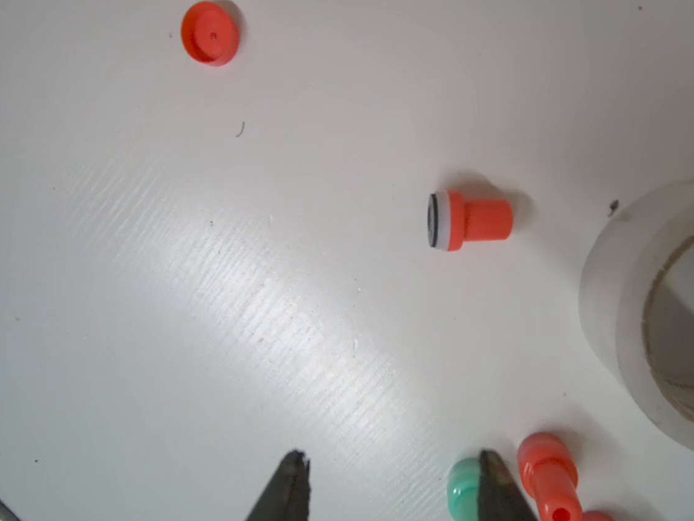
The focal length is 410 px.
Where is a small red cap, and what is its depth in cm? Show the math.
Position in the image: (207, 26)
Edges: (186, 12), (232, 58)
Apparent span = sqrt((232 - 186)**2 + (58 - 12)**2) = 65 px
Real span ~ 3.0 cm
Depth = focal length * real span / apparent span = 410 * 3.0 / 65 = 18.9 cm
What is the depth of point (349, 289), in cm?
20.9
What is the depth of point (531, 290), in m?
0.198
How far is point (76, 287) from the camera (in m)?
0.229
